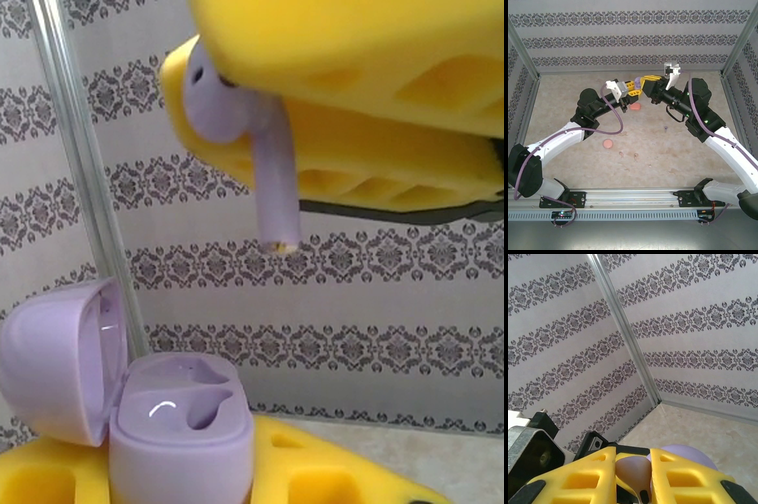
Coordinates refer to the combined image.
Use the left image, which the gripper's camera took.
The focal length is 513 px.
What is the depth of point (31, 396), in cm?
6.7
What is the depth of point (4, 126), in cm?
66.8
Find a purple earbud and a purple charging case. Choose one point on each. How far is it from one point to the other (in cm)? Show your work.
Purple earbud: pixel (270, 163), depth ≈ 7.3 cm
Purple charging case: pixel (174, 443), depth ≈ 6.3 cm
Difference across the image ≈ 3.9 cm
Depth difference = 7.3 − 6.3 = 1.0 cm
Total distance = √(difference across the image² + depth difference²) = √(3.9² + 1.0²) = 4.0 cm
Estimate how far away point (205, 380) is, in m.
0.08
